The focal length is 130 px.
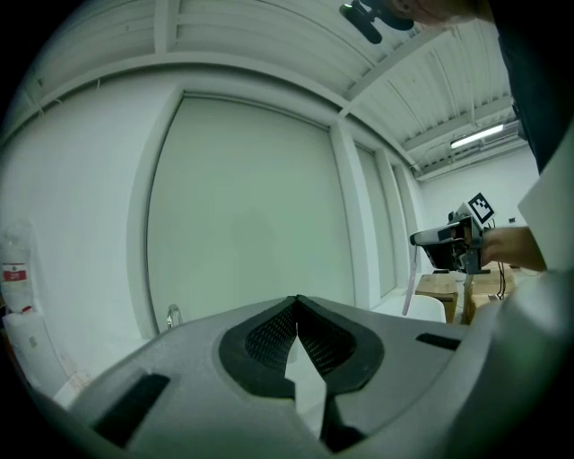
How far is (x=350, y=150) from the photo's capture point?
1.303 metres

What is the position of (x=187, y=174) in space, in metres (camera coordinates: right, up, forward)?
(-0.639, 0.349, 0.704)

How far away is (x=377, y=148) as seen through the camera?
181.6cm

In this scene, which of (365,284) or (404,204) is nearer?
(365,284)

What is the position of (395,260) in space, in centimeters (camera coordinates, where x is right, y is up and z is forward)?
(158.3, -46.1, 167.8)

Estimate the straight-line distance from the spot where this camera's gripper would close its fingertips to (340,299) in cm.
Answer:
123.9

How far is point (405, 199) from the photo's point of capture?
2151 millimetres

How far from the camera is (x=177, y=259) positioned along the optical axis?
2.033 feet

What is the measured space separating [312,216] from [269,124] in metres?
0.940

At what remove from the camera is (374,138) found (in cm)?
167.4

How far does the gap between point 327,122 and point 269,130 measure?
2.661 feet

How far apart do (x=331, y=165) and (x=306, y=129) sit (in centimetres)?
48.3

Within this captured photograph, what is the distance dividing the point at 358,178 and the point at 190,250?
1539 millimetres

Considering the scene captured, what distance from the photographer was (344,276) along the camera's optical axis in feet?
3.834

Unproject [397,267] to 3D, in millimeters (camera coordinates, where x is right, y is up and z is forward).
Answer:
(1605, -566, 1648)

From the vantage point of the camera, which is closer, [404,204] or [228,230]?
[228,230]

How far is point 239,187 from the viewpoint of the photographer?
852mm

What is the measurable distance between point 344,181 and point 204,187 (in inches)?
49.48

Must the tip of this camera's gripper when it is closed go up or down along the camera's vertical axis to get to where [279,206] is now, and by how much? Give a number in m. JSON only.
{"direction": "up", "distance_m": 0.219}

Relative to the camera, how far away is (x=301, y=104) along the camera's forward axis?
1.089 m

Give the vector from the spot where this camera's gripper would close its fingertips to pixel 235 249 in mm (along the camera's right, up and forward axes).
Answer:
(-333, -69, 672)

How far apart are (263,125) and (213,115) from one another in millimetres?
430

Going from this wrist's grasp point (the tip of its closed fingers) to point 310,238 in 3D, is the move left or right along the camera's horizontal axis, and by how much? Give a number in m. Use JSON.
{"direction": "right", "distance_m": 0.161}

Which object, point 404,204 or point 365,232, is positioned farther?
point 404,204

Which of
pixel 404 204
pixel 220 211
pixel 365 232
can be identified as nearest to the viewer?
pixel 220 211

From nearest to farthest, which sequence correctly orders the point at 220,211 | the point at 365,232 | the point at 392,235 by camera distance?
the point at 220,211 → the point at 365,232 → the point at 392,235

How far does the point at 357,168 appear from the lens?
1.294m
